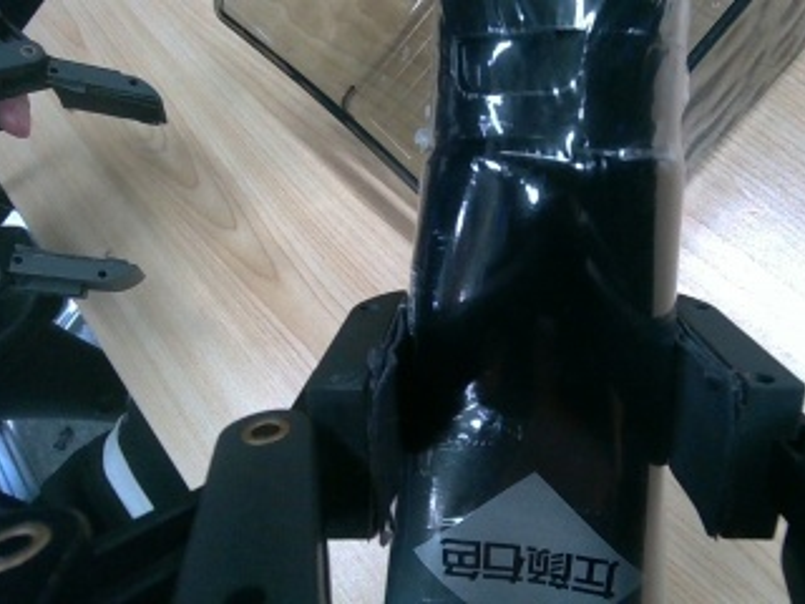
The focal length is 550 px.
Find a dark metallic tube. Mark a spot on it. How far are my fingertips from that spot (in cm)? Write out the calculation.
Where the fingertips would meet: at (525, 333), depth ≈ 11.2 cm
Dark metallic tube: at (537, 424), depth ≈ 7.6 cm
Ahead = object depth - fingertip depth = 7.6 - 11.2 = -3.6 cm
Right of the fingertips ≈ -0.1 cm
Down from the fingertips ≈ 1.1 cm
Total distance = √(ahead² + right² + down²) = √((-3.6)² + (-0.1)² + 1.1²) = 3.8 cm
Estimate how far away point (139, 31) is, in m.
0.33
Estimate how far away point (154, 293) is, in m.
0.28
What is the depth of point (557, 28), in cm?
7.1
